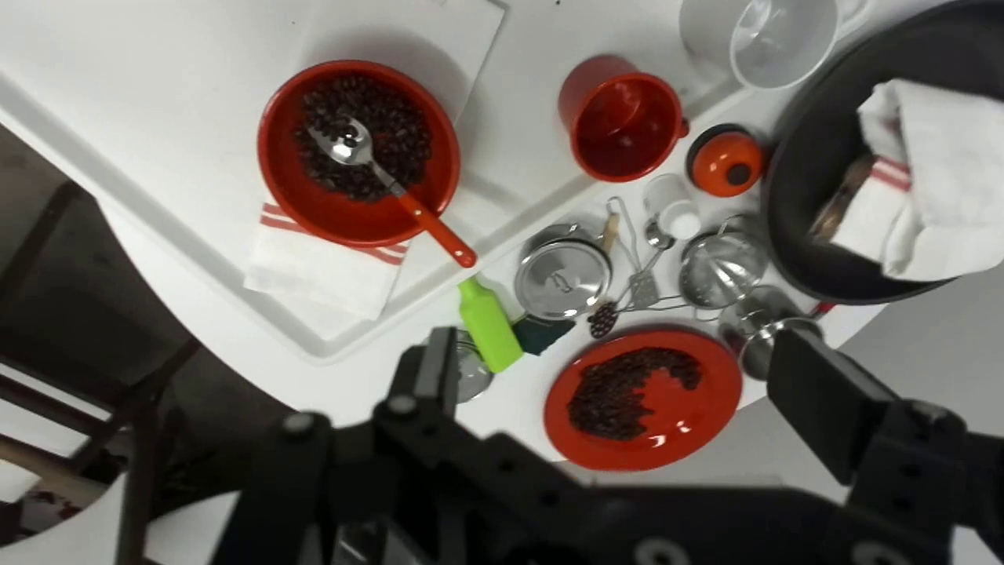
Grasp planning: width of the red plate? 9.4 in
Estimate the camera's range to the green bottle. 22.8 in
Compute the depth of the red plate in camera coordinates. 26.3 in
